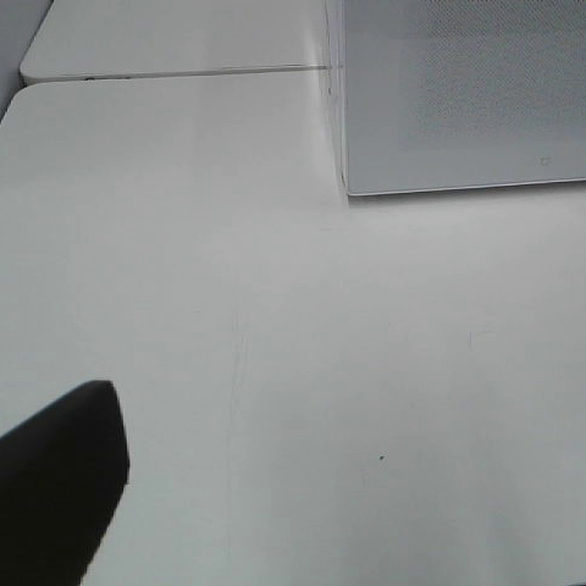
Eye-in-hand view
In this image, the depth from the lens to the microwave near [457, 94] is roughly 44.9 cm.
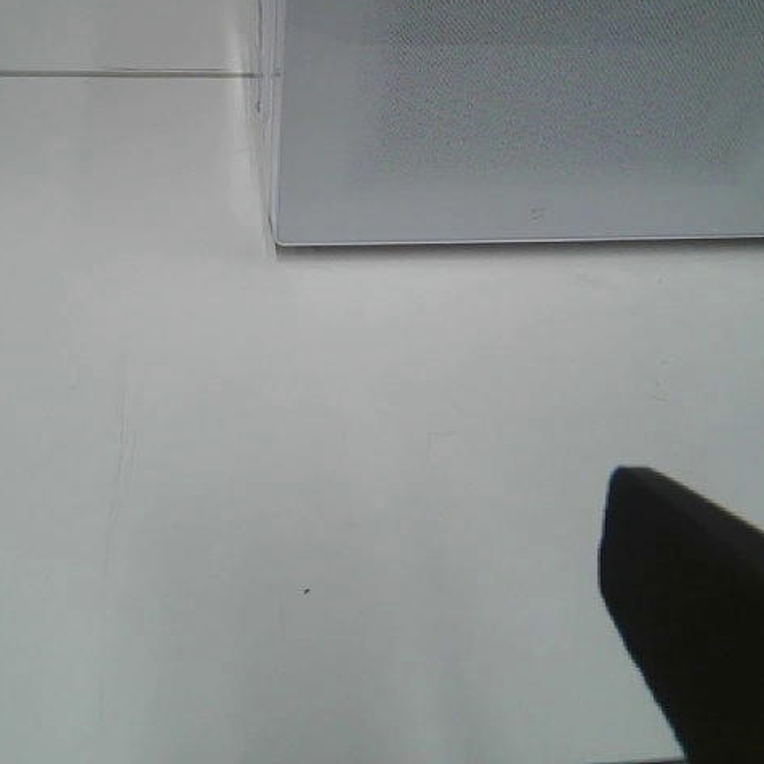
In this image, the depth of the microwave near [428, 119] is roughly 46.1 cm.
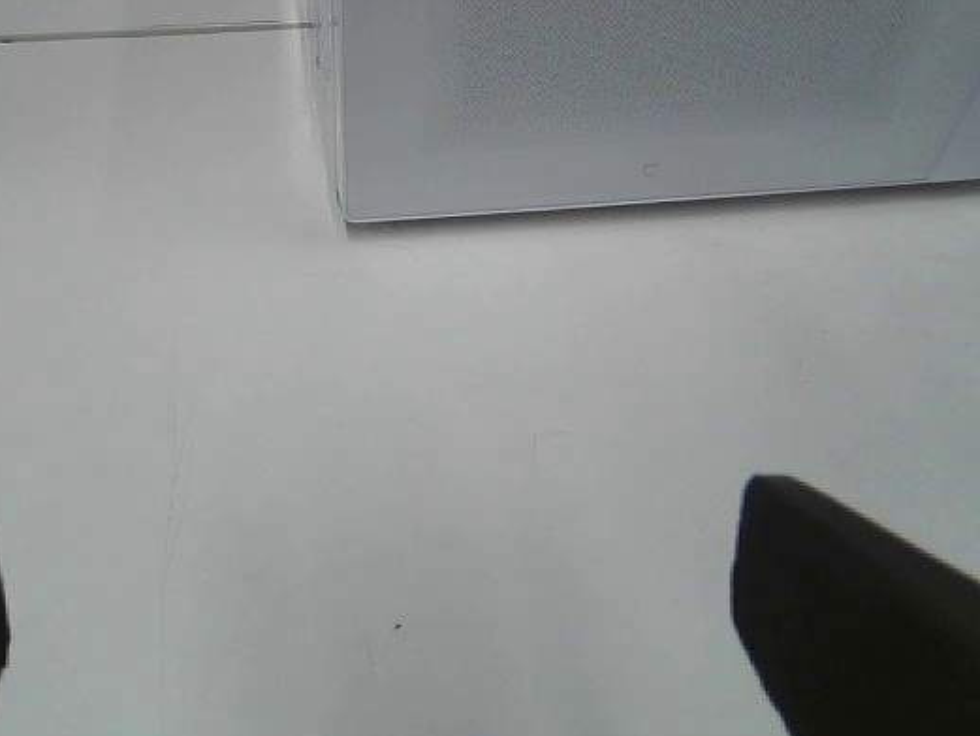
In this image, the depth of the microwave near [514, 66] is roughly 44.9 cm.
